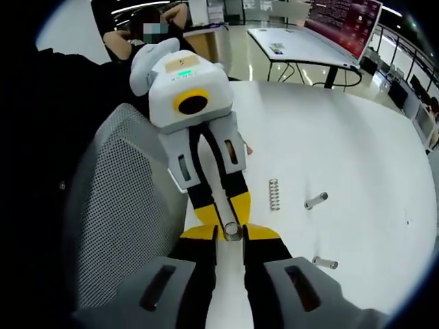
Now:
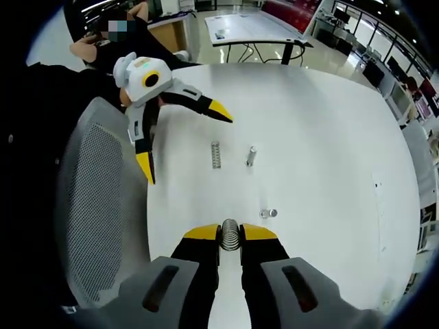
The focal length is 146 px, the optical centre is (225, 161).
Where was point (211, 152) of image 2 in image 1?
[269, 191]
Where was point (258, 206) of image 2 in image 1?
[312, 253]
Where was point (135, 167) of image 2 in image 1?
[169, 195]
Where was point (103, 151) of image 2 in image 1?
[130, 175]
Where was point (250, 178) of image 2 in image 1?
[308, 222]
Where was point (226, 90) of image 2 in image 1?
[280, 114]
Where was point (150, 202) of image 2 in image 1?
hidden
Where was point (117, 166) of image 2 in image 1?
[147, 193]
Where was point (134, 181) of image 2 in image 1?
[167, 212]
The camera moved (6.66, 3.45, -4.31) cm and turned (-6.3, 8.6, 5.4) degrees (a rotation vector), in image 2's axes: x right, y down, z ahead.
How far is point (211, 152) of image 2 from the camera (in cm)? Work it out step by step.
In image 1: (269, 191)
Lens distortion: small
Without the rotation = (269, 191) rotated by (6.3, -8.6, -5.4) degrees = (247, 171)
Disparity in x = 247 − 211 = 36 px
Pixels from centre = 247 − 225 = 22 px
Depth = (focal length × move right − pixels from centre × move ahead) / disparity = (146 × 6.66 − 22 × (-4.31)) / 36 = (972.36 − (-94.82)) / 36 = 1067.18 / 36 = 29.6 cm
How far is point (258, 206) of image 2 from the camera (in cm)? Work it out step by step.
In image 1: (312, 253)
Lens distortion: too large to triangulate
Depth ≈ 24.6 cm
